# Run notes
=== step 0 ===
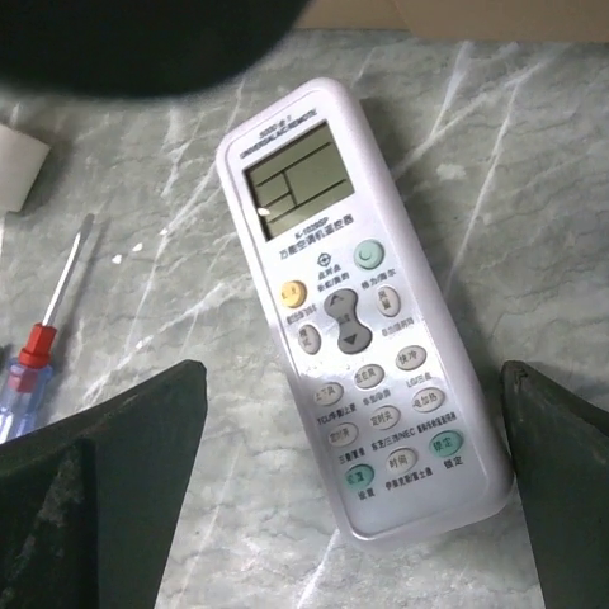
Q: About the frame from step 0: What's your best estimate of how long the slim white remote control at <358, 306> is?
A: 13.1 cm.
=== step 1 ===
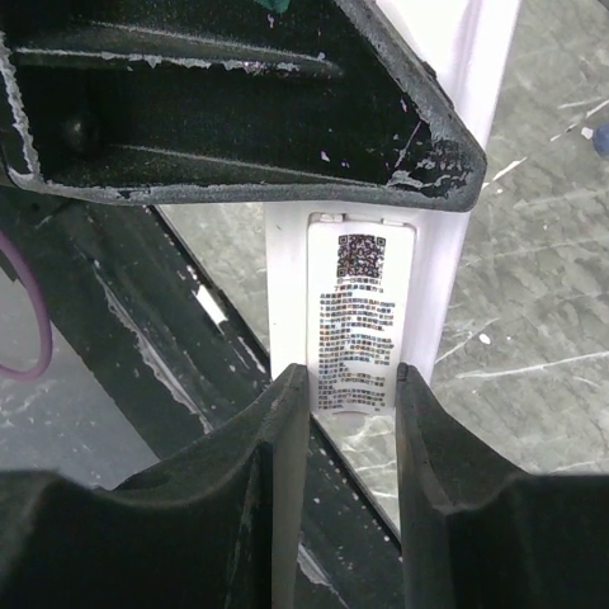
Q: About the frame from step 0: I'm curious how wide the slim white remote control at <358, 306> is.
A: 4.9 cm.
